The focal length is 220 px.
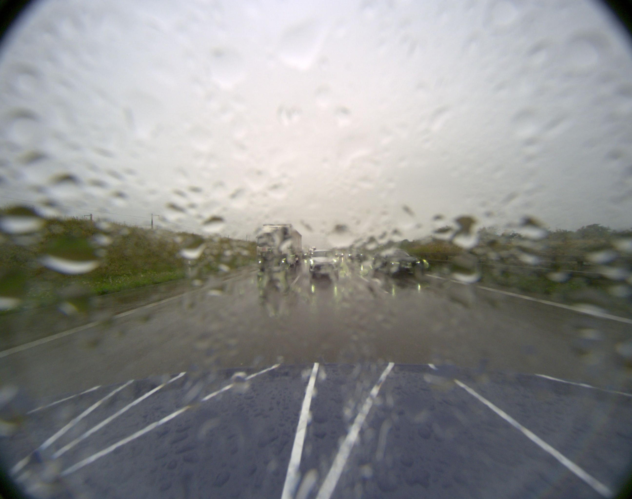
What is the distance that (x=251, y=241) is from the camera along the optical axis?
58.2m

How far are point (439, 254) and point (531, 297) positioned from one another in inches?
263

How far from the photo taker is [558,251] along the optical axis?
7738 millimetres

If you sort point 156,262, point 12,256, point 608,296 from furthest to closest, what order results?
point 156,262, point 12,256, point 608,296

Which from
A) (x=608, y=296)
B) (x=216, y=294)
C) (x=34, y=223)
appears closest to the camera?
(x=608, y=296)

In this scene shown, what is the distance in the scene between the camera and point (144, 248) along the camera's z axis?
18.8 m

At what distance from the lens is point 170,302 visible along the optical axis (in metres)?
7.81

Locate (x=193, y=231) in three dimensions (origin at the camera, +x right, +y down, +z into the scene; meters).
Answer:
(-17.35, -2.85, 31.08)

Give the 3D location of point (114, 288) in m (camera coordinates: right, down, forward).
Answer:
(-9.38, 1.70, 10.27)

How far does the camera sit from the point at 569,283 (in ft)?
20.6

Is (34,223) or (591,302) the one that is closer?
(591,302)

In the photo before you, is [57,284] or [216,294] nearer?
[216,294]

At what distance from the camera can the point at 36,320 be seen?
7.15 metres

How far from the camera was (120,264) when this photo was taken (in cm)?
1464

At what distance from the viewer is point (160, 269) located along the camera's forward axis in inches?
662

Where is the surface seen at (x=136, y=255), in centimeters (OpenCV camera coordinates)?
(-1359, 24, 1668)

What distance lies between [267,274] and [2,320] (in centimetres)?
1225

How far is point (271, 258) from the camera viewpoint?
57.2 feet

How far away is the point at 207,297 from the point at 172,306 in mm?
1409

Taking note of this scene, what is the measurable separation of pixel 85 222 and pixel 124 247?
3.23 m

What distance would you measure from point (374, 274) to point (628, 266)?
9.67 meters

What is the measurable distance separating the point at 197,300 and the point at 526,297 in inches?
438

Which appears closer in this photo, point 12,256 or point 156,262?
point 12,256
